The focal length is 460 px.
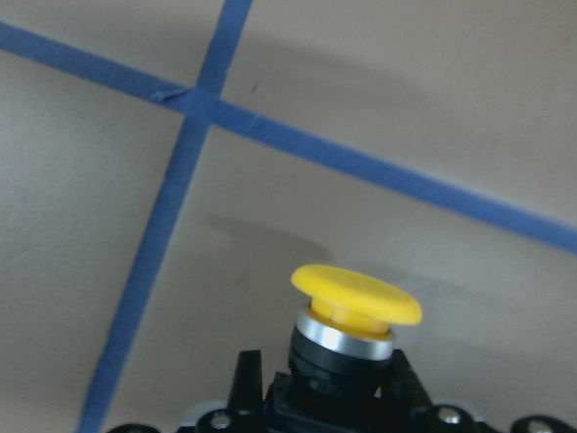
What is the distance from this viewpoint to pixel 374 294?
0.431 ft

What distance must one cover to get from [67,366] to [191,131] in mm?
101

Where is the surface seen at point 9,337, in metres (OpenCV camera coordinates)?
(-0.105, 0.045, 0.170)

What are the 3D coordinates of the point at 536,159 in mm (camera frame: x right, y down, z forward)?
(100, -23, 186)

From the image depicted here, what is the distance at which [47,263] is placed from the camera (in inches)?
6.73

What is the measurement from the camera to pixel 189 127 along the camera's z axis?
0.175 metres

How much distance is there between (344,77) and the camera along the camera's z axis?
17.9cm

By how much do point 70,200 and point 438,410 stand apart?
143mm

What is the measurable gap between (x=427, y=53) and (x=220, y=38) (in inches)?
3.24

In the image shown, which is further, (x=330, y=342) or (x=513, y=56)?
(x=513, y=56)

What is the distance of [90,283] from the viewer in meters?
0.172

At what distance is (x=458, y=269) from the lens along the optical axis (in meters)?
0.184

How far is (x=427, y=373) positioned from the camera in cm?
18.3

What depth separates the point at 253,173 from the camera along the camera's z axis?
0.581ft

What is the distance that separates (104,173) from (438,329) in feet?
0.472

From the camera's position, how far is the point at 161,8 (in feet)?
0.570

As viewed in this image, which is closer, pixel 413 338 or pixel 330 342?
pixel 330 342

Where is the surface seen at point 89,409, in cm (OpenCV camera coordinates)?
(-7.6, 7.3, 17.3)

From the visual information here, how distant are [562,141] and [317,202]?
10.4cm

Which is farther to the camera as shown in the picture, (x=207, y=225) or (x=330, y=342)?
(x=207, y=225)

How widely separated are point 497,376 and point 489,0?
0.152m
